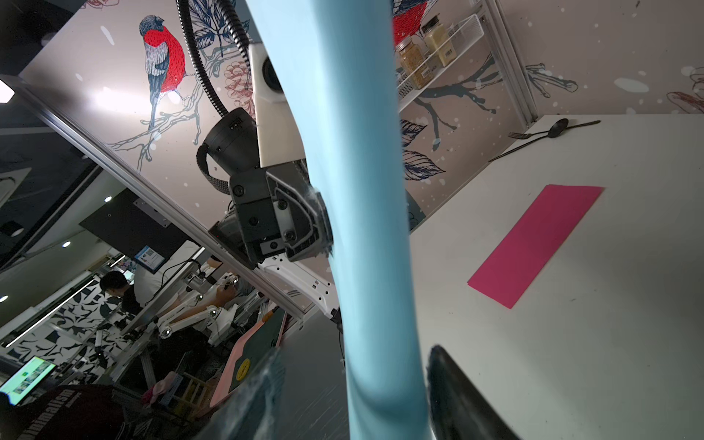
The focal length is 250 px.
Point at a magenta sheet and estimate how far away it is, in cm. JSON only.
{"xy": [534, 244], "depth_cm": 50.6}
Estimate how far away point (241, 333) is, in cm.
130.1
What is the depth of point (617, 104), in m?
0.60
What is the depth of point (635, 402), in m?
0.29
